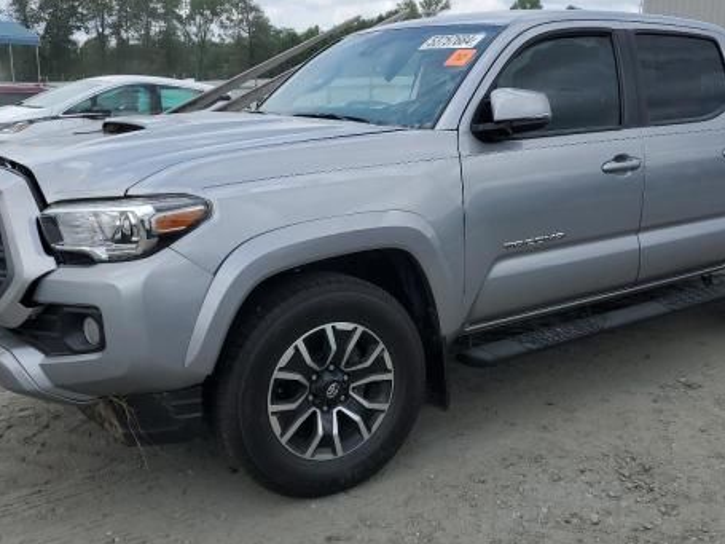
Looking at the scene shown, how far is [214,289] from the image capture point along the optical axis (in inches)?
113

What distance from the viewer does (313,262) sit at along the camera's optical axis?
318 centimetres

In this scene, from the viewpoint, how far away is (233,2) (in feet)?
224

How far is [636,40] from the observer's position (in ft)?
14.0

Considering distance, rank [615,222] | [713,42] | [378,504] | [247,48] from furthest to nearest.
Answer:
[247,48], [713,42], [615,222], [378,504]

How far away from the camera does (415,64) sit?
3962mm

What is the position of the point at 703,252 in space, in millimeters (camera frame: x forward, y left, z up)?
(4496, -1865, 105)

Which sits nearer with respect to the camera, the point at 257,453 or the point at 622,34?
the point at 257,453

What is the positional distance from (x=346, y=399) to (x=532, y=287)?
1.04 m

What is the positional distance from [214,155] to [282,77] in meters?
2.23

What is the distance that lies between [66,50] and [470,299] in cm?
6537

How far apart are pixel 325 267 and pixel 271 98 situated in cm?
159

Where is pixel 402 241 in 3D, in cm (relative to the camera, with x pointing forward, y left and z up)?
(328, -16, 12)

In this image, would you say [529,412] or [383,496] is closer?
[383,496]

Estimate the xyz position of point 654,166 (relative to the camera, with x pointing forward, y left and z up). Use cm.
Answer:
(413, -146, 53)

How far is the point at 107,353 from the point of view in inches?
110

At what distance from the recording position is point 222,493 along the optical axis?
3.43 meters

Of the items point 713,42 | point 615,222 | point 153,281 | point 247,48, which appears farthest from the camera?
point 247,48

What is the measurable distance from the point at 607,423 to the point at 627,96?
5.35 feet

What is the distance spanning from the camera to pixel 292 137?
3.32m

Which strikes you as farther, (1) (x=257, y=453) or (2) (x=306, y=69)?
(2) (x=306, y=69)

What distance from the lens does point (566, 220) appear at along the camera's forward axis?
3807 millimetres

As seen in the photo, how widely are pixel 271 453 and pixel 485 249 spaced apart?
48.2 inches
